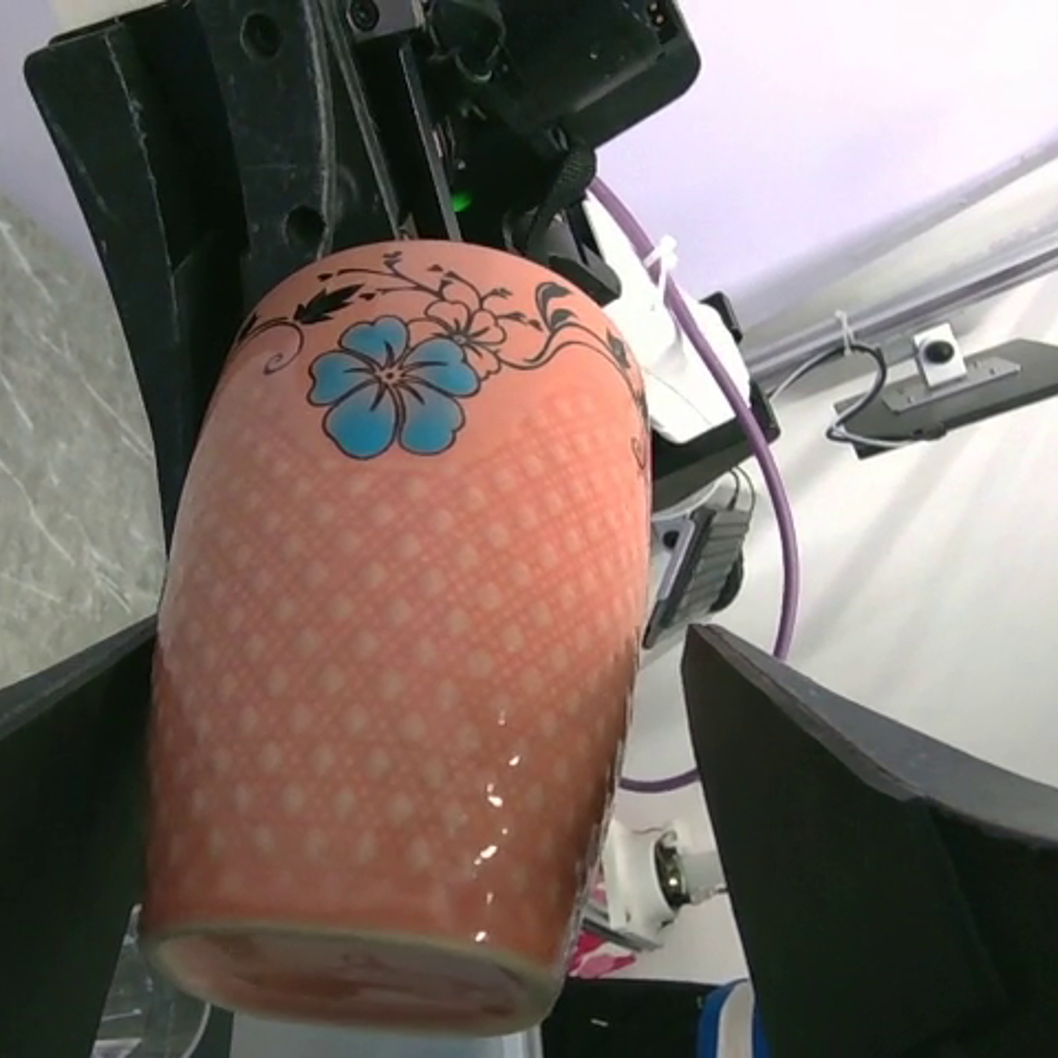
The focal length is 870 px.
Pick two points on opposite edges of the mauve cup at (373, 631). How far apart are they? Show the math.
Real size ≈ 6.4 cm
Endpoints: (162, 611), (636, 657)
Size in the image = √((636 − 162)² + (657 − 611)²) = 476 px
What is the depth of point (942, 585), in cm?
138.0
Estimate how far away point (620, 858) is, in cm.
119.3
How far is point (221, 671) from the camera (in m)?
0.10
